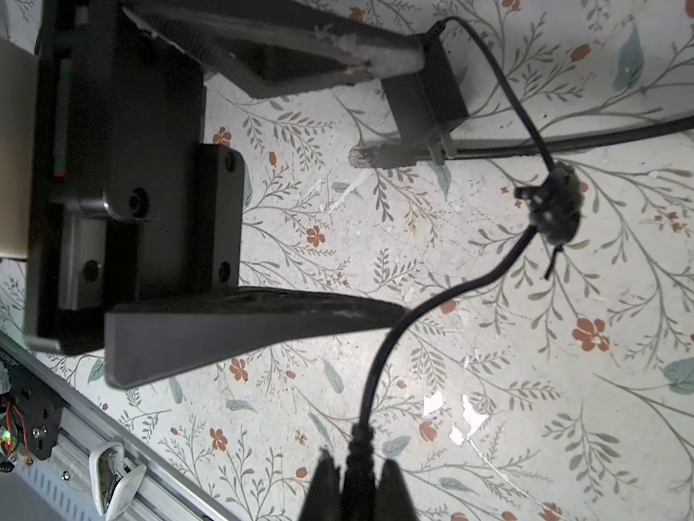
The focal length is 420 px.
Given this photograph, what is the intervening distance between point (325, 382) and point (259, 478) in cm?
10.3

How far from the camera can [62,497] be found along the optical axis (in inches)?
17.95

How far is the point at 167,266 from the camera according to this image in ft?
0.48

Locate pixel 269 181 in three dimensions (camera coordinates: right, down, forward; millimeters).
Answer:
(-57, -55, 308)

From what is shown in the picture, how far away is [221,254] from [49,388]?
403 mm

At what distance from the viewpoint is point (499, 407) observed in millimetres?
256

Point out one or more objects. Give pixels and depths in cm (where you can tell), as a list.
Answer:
- plug (358, 443): 9.2 cm
- black adapter (428, 97)

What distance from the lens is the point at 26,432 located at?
0.45 metres

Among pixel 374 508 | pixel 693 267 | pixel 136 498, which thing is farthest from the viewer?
pixel 136 498

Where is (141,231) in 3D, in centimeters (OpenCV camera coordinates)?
(-6.5, -0.9, 13.5)

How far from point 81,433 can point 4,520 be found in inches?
7.68

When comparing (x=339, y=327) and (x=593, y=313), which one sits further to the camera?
(x=593, y=313)

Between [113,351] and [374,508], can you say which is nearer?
[374,508]

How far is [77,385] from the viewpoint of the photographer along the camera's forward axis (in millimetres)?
427

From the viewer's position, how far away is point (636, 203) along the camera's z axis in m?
0.21

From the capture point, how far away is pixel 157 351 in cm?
11.1

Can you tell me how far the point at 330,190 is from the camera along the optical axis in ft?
0.94

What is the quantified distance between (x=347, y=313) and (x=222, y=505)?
0.32 meters
